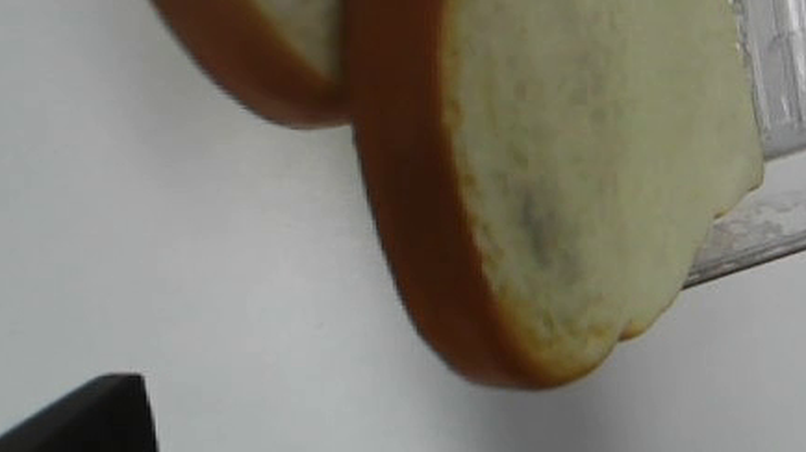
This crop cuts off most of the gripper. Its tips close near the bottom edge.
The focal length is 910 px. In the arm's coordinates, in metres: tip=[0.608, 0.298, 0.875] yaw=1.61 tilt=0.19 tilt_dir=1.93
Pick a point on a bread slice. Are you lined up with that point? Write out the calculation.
Bread slice: at (547, 71)
Spot straight below the gripper: (483, 320)
Gap right in the image ≈ 0.015 m
Gap up in the image ≈ 0.038 m
Image right, in the arm's axes = (cos(yaw), sin(yaw)) = (cos(1.61), sin(1.61)) = (-0.039, 0.999)
Image up, in the arm's axes = (-sin(yaw), cos(yaw)) = (-0.999, -0.039)
Move = gap right × image right + gap up × image up = 0.015 × (-0.039, 0.999) + 0.038 × (-0.999, -0.039) = (-0.039, 0.014) m
Target = tip + move = (0.608, 0.298) + (-0.039, 0.014) = (0.569, 0.312) m
Length of the move = √((-0.039)² + 0.014²) = 0.041 m
Lined up (within 0.02 m)? 0.041 ≥ 0.02, so no
